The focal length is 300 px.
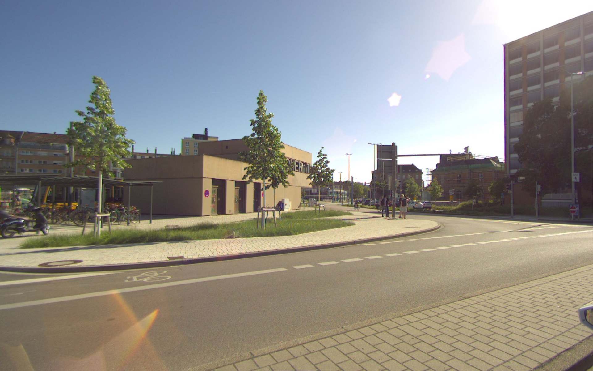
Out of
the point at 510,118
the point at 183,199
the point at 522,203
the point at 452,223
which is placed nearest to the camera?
the point at 452,223

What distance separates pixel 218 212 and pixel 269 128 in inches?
534

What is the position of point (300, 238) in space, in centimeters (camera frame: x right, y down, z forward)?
(7, 162, 1006)

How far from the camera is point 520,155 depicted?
160 ft

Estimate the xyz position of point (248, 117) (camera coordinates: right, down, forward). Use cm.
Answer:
(-228, -304, 1375)

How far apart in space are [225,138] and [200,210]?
41.1 feet

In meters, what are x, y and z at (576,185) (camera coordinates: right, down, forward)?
(40.54, -0.30, 44.44)

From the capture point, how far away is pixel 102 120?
37.8ft

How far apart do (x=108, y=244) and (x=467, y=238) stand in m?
11.8

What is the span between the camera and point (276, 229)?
40.5ft

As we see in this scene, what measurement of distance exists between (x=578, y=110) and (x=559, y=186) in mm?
11667

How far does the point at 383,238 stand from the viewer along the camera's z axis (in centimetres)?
1089

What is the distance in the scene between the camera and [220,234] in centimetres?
1162

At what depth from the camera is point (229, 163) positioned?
2638 cm

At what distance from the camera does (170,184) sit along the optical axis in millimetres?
24509

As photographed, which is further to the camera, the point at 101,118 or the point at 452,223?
the point at 452,223

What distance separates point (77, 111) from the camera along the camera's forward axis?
1092cm

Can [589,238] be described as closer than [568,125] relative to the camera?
Yes

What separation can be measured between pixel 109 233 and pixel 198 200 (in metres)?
12.3

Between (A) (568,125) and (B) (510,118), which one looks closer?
(A) (568,125)

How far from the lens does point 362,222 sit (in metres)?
18.1

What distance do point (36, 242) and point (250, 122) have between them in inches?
344

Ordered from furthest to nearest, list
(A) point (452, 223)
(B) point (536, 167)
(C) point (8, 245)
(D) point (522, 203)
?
(D) point (522, 203) > (B) point (536, 167) > (A) point (452, 223) > (C) point (8, 245)
